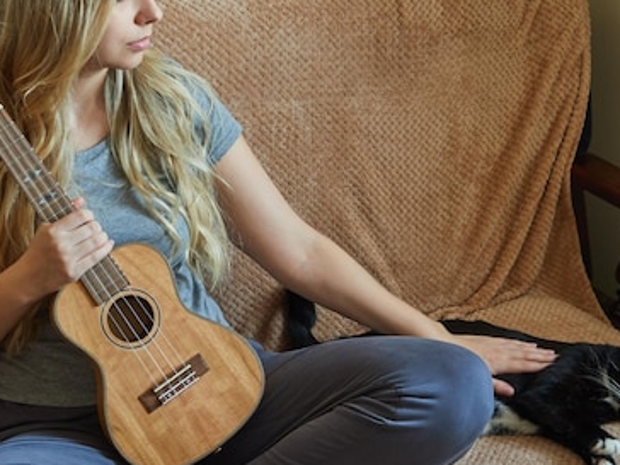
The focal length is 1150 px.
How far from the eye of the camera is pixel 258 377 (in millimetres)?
1520

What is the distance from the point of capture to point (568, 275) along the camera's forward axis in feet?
6.74

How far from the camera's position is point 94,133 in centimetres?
154

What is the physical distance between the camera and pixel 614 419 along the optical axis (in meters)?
1.68

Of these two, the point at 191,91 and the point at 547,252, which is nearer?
the point at 191,91

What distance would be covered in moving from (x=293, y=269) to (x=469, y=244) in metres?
0.42

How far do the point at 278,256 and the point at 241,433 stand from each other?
276 millimetres

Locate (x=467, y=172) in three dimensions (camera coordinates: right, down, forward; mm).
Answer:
(267, -101, 1967)

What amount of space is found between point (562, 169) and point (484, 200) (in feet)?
0.47

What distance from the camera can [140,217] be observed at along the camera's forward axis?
1538 millimetres

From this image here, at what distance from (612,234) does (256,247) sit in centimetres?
89

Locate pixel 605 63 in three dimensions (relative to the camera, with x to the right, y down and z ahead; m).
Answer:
(0.56, -0.32, 2.19)

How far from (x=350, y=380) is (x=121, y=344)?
0.98 feet

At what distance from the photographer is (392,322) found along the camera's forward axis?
169 centimetres

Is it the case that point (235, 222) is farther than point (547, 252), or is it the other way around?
point (547, 252)

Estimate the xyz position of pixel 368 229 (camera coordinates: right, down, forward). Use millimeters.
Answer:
(97, -6, 1907)

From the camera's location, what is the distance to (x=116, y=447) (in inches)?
56.3

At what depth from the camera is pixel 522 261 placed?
203cm

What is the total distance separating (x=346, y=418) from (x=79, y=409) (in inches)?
13.8

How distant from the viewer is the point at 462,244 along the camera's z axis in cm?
198

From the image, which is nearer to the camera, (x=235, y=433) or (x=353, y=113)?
(x=235, y=433)
